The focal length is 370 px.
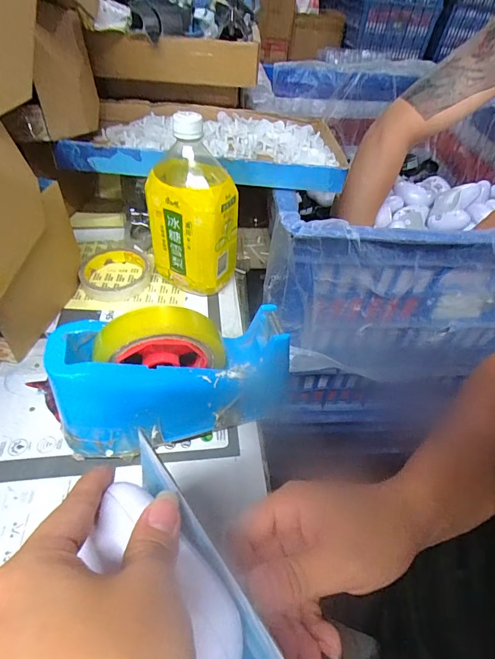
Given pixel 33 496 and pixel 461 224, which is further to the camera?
pixel 461 224

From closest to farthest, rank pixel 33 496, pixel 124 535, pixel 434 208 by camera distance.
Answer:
pixel 124 535 → pixel 33 496 → pixel 434 208

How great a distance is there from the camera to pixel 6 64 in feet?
1.076

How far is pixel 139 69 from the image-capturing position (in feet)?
1.823

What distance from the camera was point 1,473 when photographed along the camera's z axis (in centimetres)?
31.3

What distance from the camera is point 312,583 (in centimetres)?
18.9

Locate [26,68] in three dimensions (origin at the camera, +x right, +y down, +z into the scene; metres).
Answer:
(-0.200, -0.236, 0.334)

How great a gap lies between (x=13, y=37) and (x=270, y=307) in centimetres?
32.8

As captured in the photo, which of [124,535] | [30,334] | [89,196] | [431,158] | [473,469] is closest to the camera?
[124,535]

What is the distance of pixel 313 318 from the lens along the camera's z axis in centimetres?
53.4

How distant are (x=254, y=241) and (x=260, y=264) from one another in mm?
50

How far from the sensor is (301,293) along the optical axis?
1.593 feet

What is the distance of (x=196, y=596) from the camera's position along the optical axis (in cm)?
16.9

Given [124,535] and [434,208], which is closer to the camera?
[124,535]

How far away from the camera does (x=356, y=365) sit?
62.9 centimetres

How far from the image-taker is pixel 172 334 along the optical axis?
27.5cm

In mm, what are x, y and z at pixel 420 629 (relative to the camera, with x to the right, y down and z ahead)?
(175, 303, 373)

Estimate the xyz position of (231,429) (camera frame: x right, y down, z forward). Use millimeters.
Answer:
(-15, 95, 353)

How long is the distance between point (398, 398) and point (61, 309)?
619mm

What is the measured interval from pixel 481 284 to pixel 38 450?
0.571 metres

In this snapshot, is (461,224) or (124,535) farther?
(461,224)

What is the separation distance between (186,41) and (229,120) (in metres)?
0.114

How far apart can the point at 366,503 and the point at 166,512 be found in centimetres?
11.9
